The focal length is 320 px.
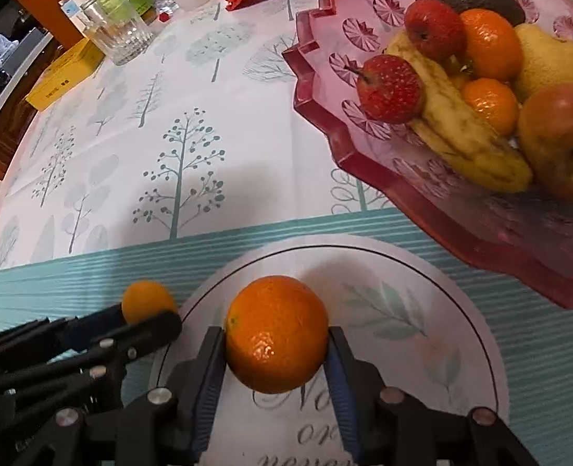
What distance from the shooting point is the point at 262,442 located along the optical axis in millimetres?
139

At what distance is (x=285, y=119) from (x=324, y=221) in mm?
90

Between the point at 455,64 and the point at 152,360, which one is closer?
the point at 455,64

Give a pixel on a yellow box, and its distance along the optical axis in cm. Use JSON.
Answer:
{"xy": [64, 73], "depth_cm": 40.8}

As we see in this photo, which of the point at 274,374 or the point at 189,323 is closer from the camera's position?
the point at 274,374

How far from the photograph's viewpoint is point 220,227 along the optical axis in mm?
201

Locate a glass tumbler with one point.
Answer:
(116, 32)

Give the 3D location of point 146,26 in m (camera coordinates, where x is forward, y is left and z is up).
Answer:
(0.370, 0.204, 0.314)

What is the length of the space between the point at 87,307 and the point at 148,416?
0.642 feet

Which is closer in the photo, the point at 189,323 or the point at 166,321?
the point at 166,321

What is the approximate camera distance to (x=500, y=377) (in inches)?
4.64

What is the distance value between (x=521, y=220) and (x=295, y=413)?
14.4 centimetres

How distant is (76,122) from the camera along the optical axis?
13.95 inches

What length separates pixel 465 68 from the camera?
0.143 meters

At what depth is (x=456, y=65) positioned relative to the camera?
144 millimetres

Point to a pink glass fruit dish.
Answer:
[507, 217]

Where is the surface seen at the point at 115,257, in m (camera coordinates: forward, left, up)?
(0.222, 0.132, -0.017)

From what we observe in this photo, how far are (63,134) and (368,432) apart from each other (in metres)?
0.486

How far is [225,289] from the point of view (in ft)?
0.598

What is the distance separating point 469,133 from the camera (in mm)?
128
